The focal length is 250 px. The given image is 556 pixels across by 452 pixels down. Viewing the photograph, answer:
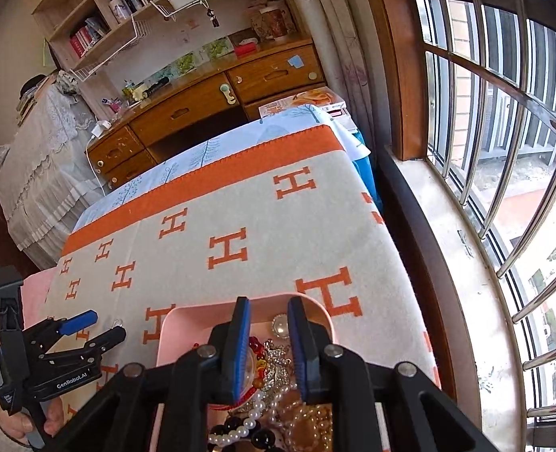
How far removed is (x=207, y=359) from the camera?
0.232ft

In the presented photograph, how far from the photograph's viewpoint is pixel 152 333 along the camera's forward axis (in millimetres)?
216

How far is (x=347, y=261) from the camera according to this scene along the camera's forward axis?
0.663 feet

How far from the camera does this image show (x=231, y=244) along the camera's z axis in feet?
0.848

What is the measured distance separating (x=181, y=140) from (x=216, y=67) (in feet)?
1.237

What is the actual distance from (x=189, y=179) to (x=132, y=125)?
802 millimetres

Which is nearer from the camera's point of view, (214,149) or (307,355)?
(307,355)

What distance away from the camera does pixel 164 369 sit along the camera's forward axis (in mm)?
66

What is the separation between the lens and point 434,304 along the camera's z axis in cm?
58.7

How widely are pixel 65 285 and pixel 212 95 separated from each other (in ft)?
2.672

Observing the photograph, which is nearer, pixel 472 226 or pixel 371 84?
pixel 472 226

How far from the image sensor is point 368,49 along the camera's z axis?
61.9cm

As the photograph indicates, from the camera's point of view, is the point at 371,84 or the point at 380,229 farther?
the point at 371,84

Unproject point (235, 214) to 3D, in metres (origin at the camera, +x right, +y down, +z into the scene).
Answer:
(-0.050, -0.014, 0.287)

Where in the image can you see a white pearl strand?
(252, 424)

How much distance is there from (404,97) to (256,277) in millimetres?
678

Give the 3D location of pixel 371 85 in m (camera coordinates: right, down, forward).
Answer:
(0.350, -0.522, 0.752)

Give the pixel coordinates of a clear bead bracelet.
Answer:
[309, 431]

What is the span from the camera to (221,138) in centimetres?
45.1
